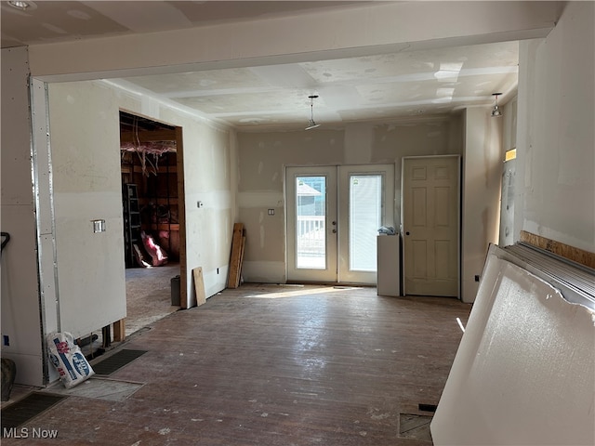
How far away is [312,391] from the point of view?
2.76 meters

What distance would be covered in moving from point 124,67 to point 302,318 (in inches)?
127

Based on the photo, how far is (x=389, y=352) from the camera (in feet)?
11.3

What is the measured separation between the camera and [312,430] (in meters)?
2.29

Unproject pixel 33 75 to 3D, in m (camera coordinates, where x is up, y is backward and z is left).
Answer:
(1.08, -2.72, 1.94)

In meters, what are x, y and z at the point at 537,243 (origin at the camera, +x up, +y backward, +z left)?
(-0.12, -2.11, -1.36)

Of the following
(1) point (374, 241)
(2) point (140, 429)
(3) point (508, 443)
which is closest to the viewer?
(3) point (508, 443)

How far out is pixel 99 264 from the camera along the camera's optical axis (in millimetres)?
3455

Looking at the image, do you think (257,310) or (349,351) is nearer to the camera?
(349,351)

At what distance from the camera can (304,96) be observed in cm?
424

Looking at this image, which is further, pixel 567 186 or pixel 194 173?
pixel 194 173

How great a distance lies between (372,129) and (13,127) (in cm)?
453

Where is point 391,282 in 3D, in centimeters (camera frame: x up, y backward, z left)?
(-88, -546, -139)

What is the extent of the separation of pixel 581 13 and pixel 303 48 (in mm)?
1369

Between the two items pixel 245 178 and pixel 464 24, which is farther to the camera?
pixel 245 178

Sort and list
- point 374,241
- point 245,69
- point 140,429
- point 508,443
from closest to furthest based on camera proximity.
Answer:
1. point 508,443
2. point 140,429
3. point 245,69
4. point 374,241

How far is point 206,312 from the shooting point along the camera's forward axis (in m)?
4.80

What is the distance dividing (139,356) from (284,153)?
12.6 ft

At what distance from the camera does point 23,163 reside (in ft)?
9.11

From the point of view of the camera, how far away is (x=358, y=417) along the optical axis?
7.95 ft

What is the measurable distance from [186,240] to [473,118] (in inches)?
162

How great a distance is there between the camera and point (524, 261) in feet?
5.47

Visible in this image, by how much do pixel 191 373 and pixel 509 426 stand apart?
2.48 metres
